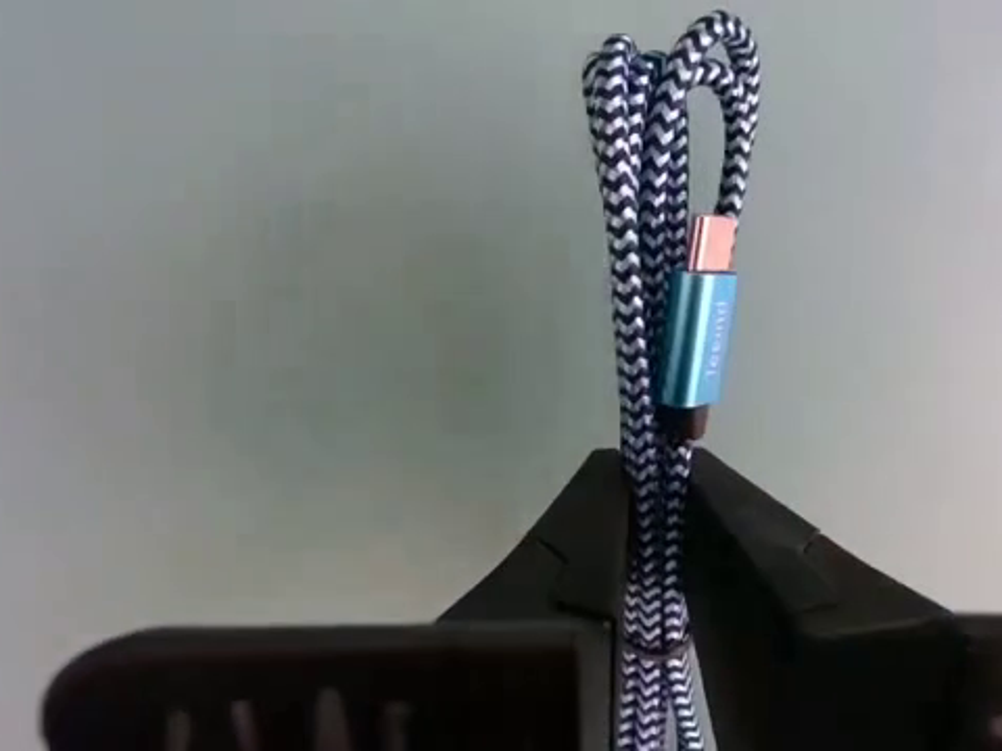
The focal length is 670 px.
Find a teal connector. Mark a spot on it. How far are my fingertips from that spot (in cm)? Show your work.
Where the fingertips would meet: at (666, 479), depth ≈ 10.9 cm
Teal connector: at (702, 291), depth ≈ 8.5 cm
Forward = object depth − fingertip depth = 8.5 − 10.9 = -2.4 cm
Right of the fingertips ≈ 0.2 cm
Down from the fingertips ≈ -2.8 cm
Distance = √(forward² + right² + down²) = √((-2.4)² + 0.2² + (-2.8)²) = 3.7 cm
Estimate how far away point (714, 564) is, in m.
0.08
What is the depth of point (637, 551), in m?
0.09
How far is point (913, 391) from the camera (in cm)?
13.8
